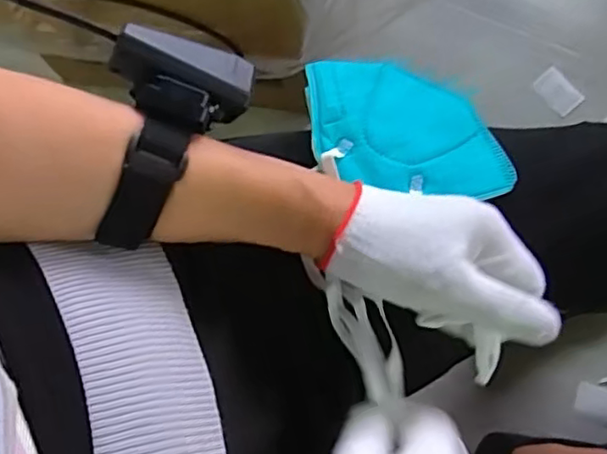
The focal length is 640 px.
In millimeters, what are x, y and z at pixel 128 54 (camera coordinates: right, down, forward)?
(-83, -82, 305)

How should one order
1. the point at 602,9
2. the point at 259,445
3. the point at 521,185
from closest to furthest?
the point at 259,445
the point at 521,185
the point at 602,9

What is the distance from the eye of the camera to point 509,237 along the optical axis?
33.6 centimetres

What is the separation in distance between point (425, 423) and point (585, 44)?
91.3cm

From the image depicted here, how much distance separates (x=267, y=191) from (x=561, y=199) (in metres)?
0.20

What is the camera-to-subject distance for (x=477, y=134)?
0.41 meters

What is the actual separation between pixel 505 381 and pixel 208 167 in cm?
72.9

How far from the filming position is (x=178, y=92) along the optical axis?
1.013 feet

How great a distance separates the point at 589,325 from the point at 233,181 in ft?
2.46

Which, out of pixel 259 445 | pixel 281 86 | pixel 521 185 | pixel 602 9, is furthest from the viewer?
pixel 602 9

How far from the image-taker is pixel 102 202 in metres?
0.30

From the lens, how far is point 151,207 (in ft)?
1.02

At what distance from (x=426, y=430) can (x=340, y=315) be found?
2.94 inches

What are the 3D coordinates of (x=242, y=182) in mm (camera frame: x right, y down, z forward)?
(-30, -22, 313)

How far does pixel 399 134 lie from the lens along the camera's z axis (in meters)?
0.39

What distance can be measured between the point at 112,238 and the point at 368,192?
13.3 cm

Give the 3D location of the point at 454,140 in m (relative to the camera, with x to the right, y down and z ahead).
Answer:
(0.095, -0.054, 0.401)

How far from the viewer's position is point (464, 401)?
90.8 cm

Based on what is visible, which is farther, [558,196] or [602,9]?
[602,9]

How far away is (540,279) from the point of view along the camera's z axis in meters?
0.34

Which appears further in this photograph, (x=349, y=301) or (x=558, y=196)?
(x=558, y=196)

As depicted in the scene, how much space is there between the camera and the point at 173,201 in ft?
1.02

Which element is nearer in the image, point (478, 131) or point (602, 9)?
point (478, 131)
